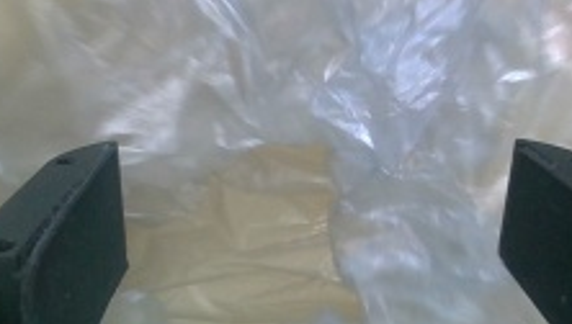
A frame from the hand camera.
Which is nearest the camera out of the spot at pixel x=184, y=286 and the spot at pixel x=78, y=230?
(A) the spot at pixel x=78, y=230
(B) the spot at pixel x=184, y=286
(A)
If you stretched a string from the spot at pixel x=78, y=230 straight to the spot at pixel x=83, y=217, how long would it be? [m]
0.003 m
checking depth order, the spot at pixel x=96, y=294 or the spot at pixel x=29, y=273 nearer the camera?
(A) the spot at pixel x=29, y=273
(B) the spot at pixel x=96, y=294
(A)
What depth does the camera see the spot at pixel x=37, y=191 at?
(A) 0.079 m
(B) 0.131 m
(A)
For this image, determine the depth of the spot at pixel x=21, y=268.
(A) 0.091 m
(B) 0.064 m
(B)
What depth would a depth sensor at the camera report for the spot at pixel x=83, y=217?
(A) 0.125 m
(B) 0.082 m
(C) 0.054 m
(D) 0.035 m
(B)
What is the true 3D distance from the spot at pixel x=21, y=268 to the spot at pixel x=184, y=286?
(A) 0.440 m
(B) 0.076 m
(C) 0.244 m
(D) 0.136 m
(D)
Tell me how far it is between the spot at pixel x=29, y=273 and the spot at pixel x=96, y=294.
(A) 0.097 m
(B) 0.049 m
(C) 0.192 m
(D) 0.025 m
(D)
